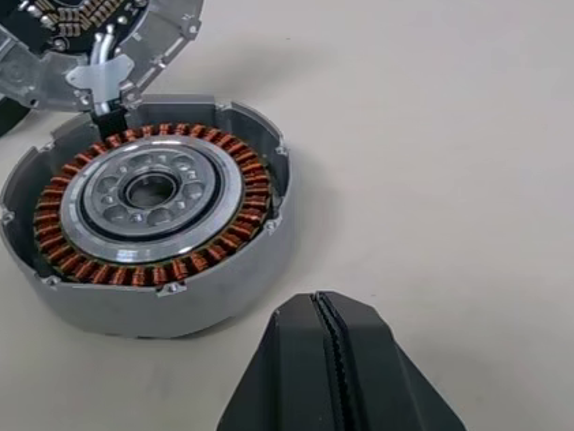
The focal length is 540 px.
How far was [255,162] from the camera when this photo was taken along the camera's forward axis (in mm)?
183

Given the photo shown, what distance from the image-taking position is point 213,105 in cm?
19.9

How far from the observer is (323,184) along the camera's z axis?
0.207 metres

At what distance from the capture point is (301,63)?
0.257 metres

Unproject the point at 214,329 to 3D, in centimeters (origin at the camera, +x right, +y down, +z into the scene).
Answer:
(-2.2, 3.6, 16.5)

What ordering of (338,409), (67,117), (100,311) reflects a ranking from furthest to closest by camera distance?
(67,117) > (100,311) > (338,409)

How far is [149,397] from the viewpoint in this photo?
0.492 ft

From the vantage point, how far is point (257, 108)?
23.9cm

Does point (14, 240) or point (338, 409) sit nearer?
point (338, 409)

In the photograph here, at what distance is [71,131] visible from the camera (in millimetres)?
191

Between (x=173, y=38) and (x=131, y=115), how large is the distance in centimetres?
3.2

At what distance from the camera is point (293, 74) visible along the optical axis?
0.252m

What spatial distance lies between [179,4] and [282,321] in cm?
15.3

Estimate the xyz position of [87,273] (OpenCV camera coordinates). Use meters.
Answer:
(-0.058, 0.017, 0.153)

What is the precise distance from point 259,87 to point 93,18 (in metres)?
0.084

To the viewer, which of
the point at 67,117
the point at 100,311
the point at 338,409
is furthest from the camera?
the point at 67,117

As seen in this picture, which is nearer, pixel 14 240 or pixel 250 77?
pixel 14 240

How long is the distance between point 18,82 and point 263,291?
10.7cm

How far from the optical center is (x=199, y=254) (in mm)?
158

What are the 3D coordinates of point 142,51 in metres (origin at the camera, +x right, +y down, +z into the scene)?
(-0.053, -0.060, 0.196)

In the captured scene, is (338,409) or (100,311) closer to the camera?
(338,409)

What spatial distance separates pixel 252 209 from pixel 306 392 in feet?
0.347

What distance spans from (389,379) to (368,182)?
0.143 meters
